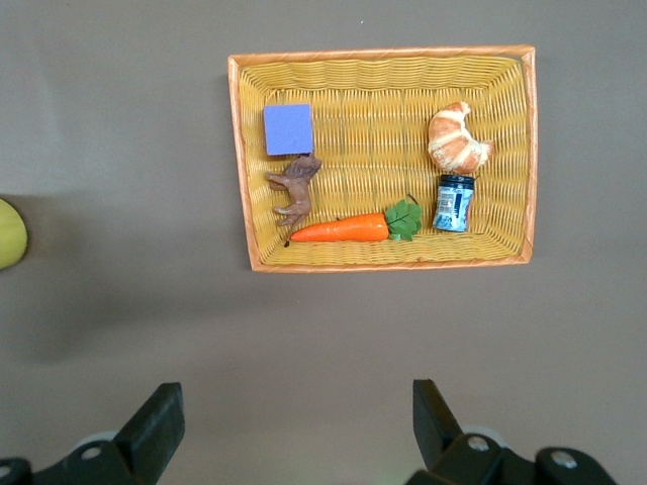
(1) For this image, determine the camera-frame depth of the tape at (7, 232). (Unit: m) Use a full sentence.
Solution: The tape at (7, 232) appears at a camera distance of 0.546 metres.
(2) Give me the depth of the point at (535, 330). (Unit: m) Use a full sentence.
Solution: In this image, the depth of the point at (535, 330) is roughly 0.620 metres.
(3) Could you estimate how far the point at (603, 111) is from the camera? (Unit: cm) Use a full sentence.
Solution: The z-distance from the camera to the point at (603, 111) is 56.4 centimetres.
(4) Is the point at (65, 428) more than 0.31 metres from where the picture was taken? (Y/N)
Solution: Y
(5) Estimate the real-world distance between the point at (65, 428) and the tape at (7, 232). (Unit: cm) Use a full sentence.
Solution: Measured point to point, the point at (65, 428) and the tape at (7, 232) are 33.5 centimetres apart.
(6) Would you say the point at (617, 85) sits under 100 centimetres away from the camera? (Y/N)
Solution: Y
